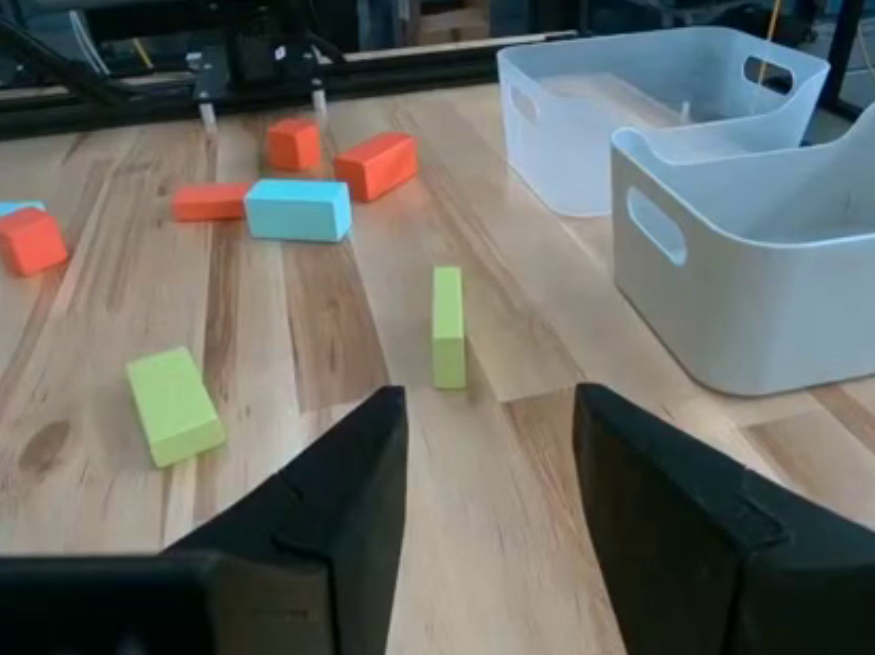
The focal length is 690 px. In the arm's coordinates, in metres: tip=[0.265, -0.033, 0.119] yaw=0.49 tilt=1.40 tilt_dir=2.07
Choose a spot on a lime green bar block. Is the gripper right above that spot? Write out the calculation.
Lime green bar block: at (183, 429)
Going straight down, the gripper lands: below the image
Gap right in the image ≈ -0.120 m
Gap up in the image ≈ 0.132 m
Image right, in the arm's axes = (cos(yaw), sin(yaw)) = (cos(0.49), sin(0.49)) = (0.882, 0.471)
Image up, in the arm's axes = (-sin(yaw), cos(yaw)) = (-0.471, 0.882)
Move = gap right × image right + gap up × image up = -0.120 × (0.882, 0.471) + 0.132 × (-0.471, 0.882) = (-0.168, 0.060) m
Goal = tip + move = (0.265, -0.033) + (-0.168, 0.060) = (0.097, 0.027) m
Distance to move = √((-0.168)² + 0.060²) = 0.178 m
Lined up (within 0.02 m)? 0.178 ≥ 0.02, so no
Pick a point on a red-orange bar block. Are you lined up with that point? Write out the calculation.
Red-orange bar block: at (206, 200)
Going straight down, the gripper lands: below the image
Gap right in the image ≈ -0.174 m
Gap up in the image ≈ 0.357 m
Image right, in the arm's axes = (cos(yaw), sin(yaw)) = (cos(0.49), sin(0.49)) = (0.882, 0.471)
Image up, in the arm's axes = (-sin(yaw), cos(yaw)) = (-0.471, 0.882)
Move = gap right × image right + gap up × image up = -0.174 × (0.882, 0.471) + 0.357 × (-0.471, 0.882) = (-0.322, 0.233) m
Goal = tip + move = (0.265, -0.033) + (-0.322, 0.233) = (-0.057, 0.200) m
Distance to move = √((-0.322)² + 0.233²) = 0.397 m
Lined up (within 0.02 m)? 0.397 ≥ 0.02, so no
